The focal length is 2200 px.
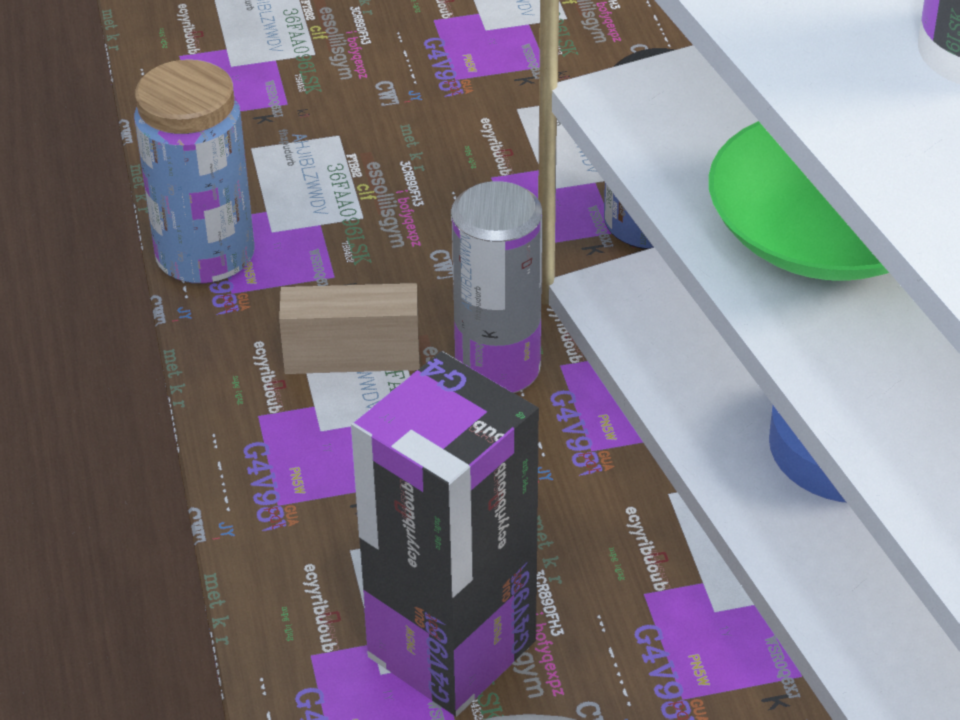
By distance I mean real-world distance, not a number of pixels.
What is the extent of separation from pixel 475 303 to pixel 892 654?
31.9cm

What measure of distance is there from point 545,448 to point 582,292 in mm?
126

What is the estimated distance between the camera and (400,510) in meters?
1.104

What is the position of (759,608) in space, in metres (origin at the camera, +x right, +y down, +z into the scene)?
(0.157, 0.139, 1.236)

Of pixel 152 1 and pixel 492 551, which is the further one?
pixel 152 1

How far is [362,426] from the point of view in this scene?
3.566 ft

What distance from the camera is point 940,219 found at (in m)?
0.977

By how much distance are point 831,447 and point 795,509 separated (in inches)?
7.28

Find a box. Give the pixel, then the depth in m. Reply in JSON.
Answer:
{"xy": [448, 529], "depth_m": 1.082}

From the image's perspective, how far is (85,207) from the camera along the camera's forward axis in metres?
2.652

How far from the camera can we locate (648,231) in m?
1.227

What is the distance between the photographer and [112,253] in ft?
8.501

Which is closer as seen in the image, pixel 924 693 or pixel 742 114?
pixel 924 693

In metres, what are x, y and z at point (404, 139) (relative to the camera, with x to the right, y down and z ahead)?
(-0.053, -0.155, 1.549)

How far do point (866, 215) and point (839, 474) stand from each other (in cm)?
16.0

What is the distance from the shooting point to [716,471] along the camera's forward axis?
1.294 meters

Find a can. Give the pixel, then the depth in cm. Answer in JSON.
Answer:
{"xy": [498, 282], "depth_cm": 129.3}

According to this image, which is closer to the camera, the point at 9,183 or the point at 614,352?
the point at 614,352

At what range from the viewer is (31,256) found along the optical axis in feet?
8.493
